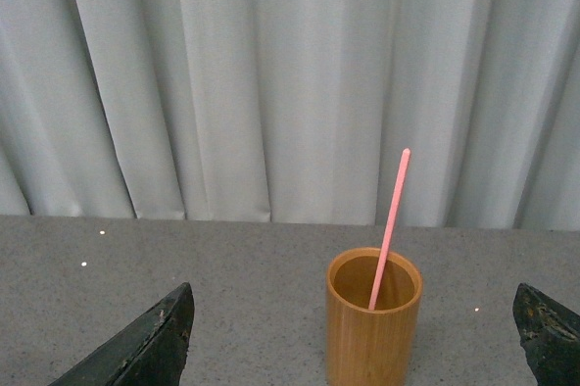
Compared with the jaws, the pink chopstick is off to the right.
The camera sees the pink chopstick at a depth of thirty-five centimetres.
